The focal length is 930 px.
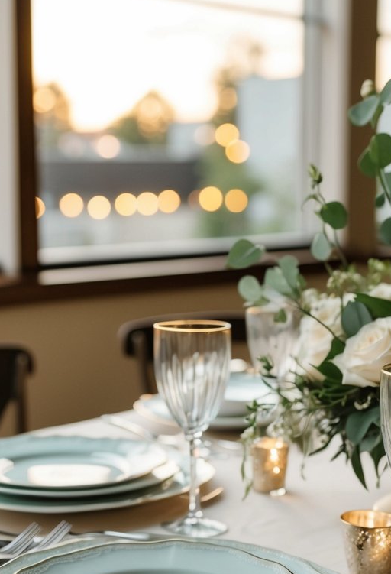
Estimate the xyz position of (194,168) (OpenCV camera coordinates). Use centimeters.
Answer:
(0, -41, 326)

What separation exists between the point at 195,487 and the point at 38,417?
1586mm

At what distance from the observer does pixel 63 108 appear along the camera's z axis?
2806 mm

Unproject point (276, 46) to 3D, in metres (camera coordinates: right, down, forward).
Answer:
(0.30, -0.90, 3.54)

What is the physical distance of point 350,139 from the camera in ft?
12.1

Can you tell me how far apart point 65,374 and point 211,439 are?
125cm

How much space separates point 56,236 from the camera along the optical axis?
2.81m

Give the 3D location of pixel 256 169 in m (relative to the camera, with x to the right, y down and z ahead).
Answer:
(0.22, -0.44, 3.49)

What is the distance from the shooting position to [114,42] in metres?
2.96

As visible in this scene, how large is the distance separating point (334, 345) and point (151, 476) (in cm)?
28

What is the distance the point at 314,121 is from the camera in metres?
3.74

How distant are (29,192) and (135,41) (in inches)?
29.8

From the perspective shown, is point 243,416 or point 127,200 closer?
point 243,416

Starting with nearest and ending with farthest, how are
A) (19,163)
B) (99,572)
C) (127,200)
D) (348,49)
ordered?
(99,572) < (19,163) < (127,200) < (348,49)

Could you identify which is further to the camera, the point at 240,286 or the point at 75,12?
the point at 75,12

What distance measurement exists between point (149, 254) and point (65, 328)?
56cm

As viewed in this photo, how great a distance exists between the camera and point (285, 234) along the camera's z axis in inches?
142

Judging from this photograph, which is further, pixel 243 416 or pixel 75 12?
pixel 75 12

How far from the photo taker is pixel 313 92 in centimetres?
373

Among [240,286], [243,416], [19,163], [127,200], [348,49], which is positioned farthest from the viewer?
[348,49]

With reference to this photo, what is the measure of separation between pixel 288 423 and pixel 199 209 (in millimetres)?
2284

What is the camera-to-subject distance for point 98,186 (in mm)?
2932

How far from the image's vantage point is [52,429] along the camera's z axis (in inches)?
56.0
